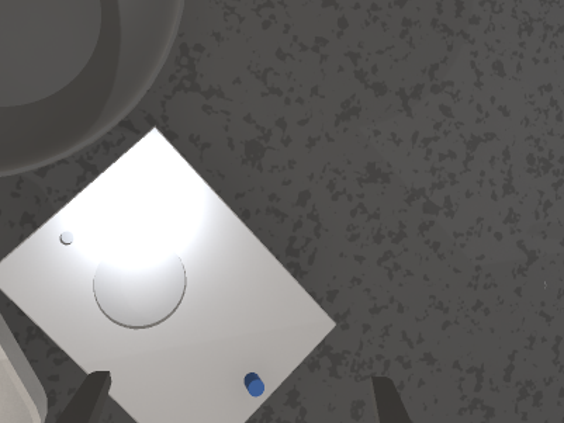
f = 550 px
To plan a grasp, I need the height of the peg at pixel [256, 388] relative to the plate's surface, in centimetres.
0.7
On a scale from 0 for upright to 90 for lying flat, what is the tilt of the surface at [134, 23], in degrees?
39
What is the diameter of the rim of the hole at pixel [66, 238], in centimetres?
0.5
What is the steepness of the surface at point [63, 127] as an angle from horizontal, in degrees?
55
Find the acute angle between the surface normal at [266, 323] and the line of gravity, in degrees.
0
